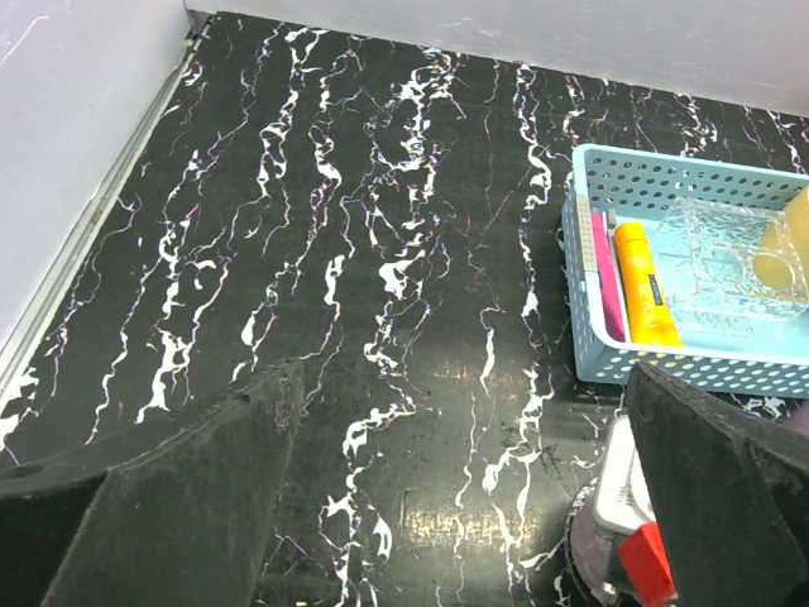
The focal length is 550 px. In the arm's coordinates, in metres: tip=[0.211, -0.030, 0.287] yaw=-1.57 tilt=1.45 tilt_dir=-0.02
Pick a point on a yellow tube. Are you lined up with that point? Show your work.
Yellow tube: at (647, 285)
Where the gripper would land if lowered vertically: (403, 545)
Offset right in the image ≈ 0.203 m
Offset up in the image ≈ 0.218 m
Image right, in the arm's axes = (cos(yaw), sin(yaw)) = (cos(-1.57), sin(-1.57)) = (0.001, -1.000)
Image up, in the arm's axes = (-sin(yaw), cos(yaw)) = (1.000, 0.001)
Move = offset right × image right + offset up × image up = 0.203 × (0.001, -1.000) + 0.218 × (1.000, 0.001) = (0.218, -0.203) m
Goal = tip + move = (0.211, -0.030) + (0.218, -0.203) = (0.429, -0.233) m
Distance to move = √(0.218² + (-0.203)²) = 0.298 m
Lined up (within 0.02 m)? 0.298 ≥ 0.02, so no
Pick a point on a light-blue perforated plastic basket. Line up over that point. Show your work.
Light-blue perforated plastic basket: at (729, 373)
Where the gripper would land if lowered vertically: (403, 545)
Offset right in the image ≈ 0.247 m
Offset up in the image ≈ 0.124 m
Image right, in the arm's axes = (cos(yaw), sin(yaw)) = (cos(-1.57), sin(-1.57)) = (0.001, -1.000)
Image up, in the arm's axes = (-sin(yaw), cos(yaw)) = (1.000, 0.001)
Move = offset right × image right + offset up × image up = 0.247 × (0.001, -1.000) + 0.124 × (1.000, 0.001) = (0.124, -0.247) m
Goal = tip + move = (0.211, -0.030) + (0.124, -0.247) = (0.335, -0.277) m
Distance to move = √(0.124² + (-0.247)²) = 0.276 m
Lined up to begin with (within 0.02 m)? 0.276 ≥ 0.02, so no
